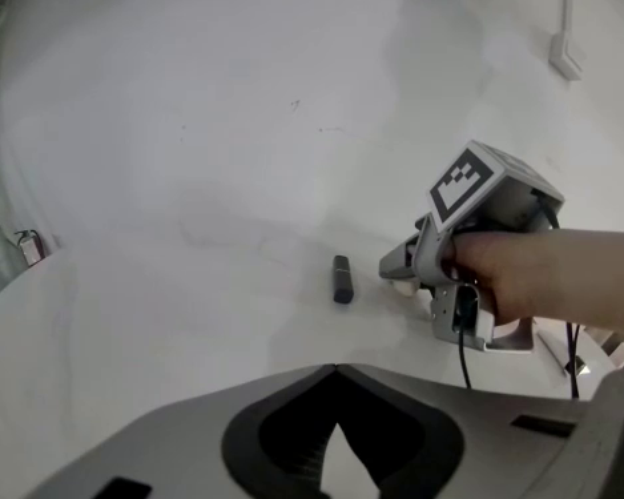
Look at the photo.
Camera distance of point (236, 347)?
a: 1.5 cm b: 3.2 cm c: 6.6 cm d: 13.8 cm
d
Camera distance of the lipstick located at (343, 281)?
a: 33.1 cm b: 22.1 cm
b
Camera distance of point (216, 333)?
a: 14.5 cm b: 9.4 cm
a
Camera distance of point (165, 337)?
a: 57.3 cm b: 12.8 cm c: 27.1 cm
b
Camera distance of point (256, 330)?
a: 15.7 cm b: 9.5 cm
a
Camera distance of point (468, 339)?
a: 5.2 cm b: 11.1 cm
b
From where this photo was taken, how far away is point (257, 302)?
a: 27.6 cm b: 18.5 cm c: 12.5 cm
b
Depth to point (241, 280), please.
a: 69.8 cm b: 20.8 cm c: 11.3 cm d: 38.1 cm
b
